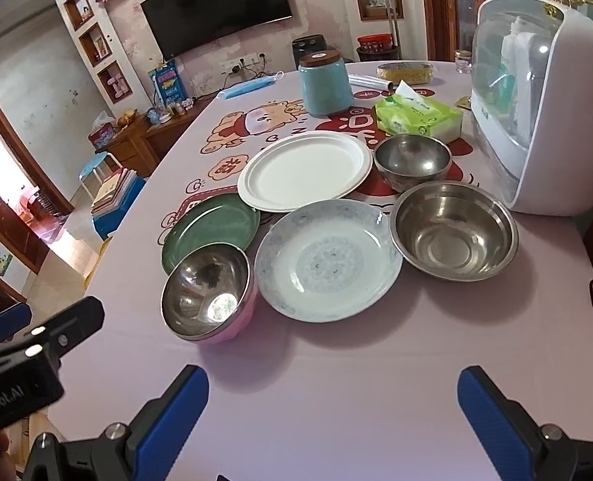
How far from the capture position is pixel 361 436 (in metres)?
0.233

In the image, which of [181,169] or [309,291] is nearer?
[309,291]

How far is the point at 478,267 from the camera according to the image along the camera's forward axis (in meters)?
0.307

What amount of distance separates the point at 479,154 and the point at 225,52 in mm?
2241

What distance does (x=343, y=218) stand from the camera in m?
0.399

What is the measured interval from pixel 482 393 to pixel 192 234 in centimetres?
47.4

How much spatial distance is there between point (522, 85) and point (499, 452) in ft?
1.202

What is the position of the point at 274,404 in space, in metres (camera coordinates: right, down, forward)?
(-0.027, 0.169, 0.277)

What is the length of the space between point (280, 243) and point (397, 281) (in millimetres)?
159

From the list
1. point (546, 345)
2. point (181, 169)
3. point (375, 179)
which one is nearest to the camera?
point (546, 345)

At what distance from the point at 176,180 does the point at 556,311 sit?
2.403ft

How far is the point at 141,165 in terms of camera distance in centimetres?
236.8

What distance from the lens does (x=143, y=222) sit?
0.577 metres

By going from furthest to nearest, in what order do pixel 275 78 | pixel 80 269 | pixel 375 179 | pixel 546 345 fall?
pixel 80 269 → pixel 275 78 → pixel 375 179 → pixel 546 345

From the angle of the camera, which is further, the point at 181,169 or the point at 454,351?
the point at 181,169

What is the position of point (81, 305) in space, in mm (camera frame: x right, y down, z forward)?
(-111, 28, 122)

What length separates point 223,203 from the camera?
49.8 cm

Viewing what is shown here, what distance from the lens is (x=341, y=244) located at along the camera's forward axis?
0.379 m

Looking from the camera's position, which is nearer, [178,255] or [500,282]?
[500,282]

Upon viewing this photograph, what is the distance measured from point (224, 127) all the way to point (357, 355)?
68.6 cm

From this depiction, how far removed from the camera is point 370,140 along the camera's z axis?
53.0cm

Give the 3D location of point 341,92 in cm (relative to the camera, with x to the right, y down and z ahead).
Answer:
(8.8, -32.8, 59.4)

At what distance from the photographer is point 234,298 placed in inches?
13.63
